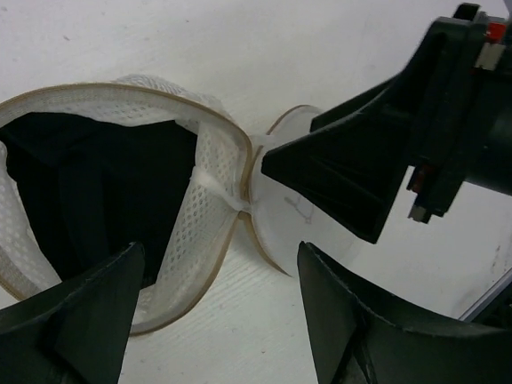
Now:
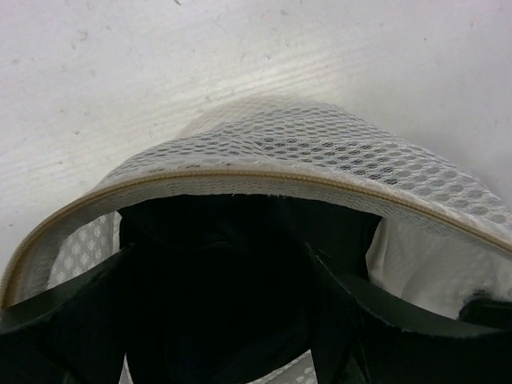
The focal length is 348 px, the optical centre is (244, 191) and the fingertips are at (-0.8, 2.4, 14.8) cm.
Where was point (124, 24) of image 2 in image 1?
[26, 56]
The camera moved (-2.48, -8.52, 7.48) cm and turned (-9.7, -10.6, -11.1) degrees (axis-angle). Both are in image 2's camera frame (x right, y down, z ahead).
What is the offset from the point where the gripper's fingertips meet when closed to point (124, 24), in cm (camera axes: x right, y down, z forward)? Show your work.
Match in image 1: (26, 56)
Lens distortion: small
With the camera's turn undone = (26, 56) rotated by (9.7, 10.6, 11.1) degrees = (126, -36)
Disparity in y = -36 - 24 = -60 px
Pixels from centre = -36 - 191 = -227 px
Depth = (focal length * move down - pixels from centre * move ahead) / disparity = (348 * (-8.52) - (-227) * 7.48) / (-60) = (-2964.96 - (-1697.96)) / (-60) = -1267 / (-60) = 21.1 cm
Right of the camera = (x - centre x) * depth / focal length = (124 - 244) * 21.1 / 348 = -7.3 cm
Down from the camera = (y - centre y) * depth / focal length = (24 - 191) * 21.1 / 348 = -10.1 cm
From the fingertips = (right, down, depth) - fingertips = (-7.3, -10.1, 21.1) - (-0.8, 2.4, 14.8) = (-6.5, -12.5, 6.3) cm
Between the fingers? no
